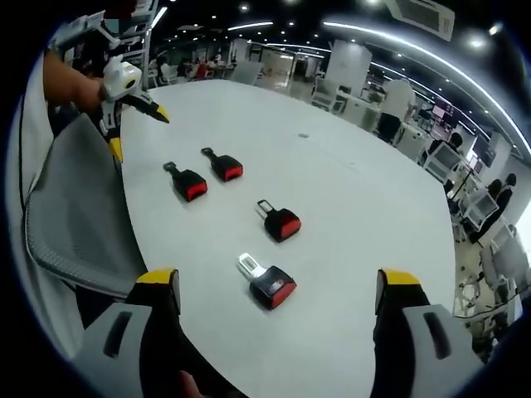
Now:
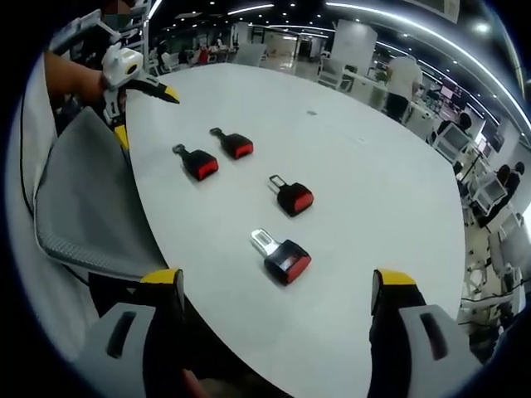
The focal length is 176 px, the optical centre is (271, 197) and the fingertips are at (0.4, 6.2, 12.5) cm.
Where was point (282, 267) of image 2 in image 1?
[267, 293]
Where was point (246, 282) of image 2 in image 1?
[231, 305]
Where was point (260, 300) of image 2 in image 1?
[245, 323]
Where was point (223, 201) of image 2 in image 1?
[211, 224]
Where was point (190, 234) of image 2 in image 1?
[177, 254]
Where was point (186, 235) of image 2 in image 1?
[173, 254]
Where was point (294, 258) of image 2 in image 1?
[280, 284]
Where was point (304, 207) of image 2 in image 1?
[291, 233]
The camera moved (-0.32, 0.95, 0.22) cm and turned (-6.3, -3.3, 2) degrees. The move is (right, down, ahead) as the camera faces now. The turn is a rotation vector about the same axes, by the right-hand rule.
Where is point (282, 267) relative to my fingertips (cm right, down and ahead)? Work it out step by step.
Same point in image 1: (267, 293)
Lens distortion: too large to triangulate
Depth by eye ≈ 20.8 cm
Right of the camera ≈ 1.5 cm
Down from the camera ≈ 8.8 cm
Offset = (right, down, depth) − fingertips = (1.5, 8.8, 20.8) − (0.4, 6.2, 12.5) = (1.1, 2.6, 8.3) cm
Between the fingers? no
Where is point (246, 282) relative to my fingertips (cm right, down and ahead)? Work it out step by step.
Same point in image 1: (231, 305)
Lens distortion: too large to triangulate
Depth by eye ≈ 21.2 cm
Right of the camera ≈ -3.3 cm
Down from the camera ≈ 11.2 cm
Offset = (right, down, depth) − fingertips = (-3.3, 11.2, 21.2) − (0.4, 6.2, 12.5) = (-3.7, 5.0, 8.7) cm
Between the fingers? no
